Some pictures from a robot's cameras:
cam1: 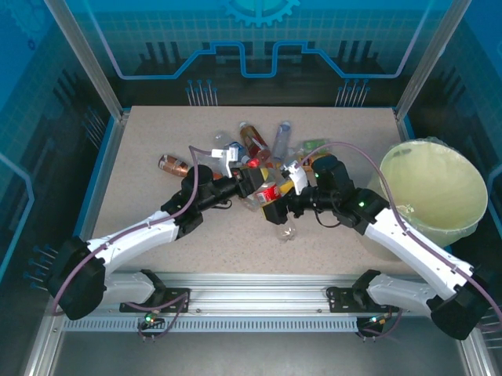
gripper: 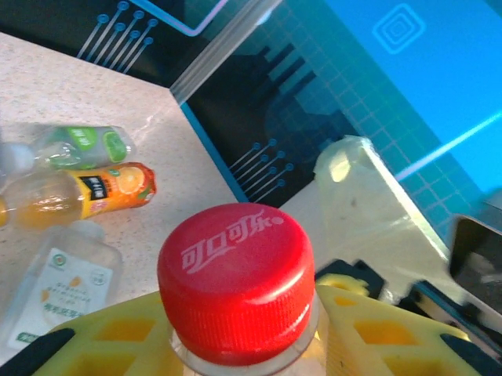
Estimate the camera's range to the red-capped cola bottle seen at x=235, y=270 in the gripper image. The depth is 5.5 centimeters.
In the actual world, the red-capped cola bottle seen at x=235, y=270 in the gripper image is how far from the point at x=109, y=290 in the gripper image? They're about 28.1 centimeters apart.
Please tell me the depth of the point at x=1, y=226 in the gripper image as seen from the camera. It's roughly 27.4 centimeters from the lens.
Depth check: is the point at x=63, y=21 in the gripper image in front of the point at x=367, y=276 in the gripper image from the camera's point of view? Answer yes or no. No.
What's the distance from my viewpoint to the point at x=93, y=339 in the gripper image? About 6.0 centimeters from the camera.
